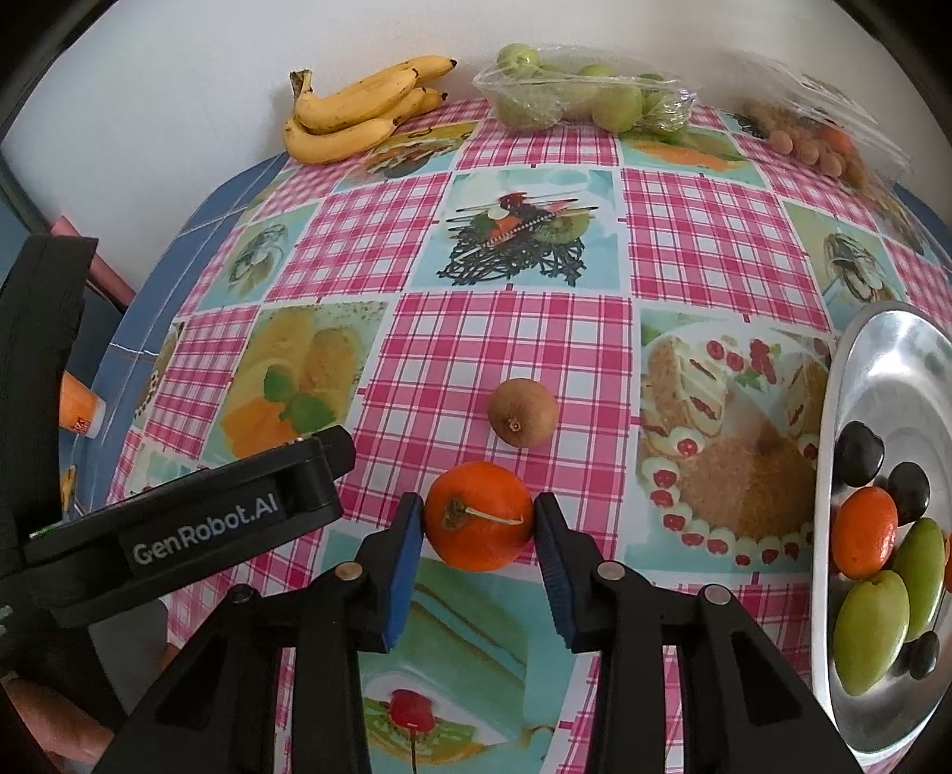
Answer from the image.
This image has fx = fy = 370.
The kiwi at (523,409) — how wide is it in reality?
The kiwi at (523,409): about 2.5 cm.
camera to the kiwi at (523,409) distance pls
That's 12.8 cm.
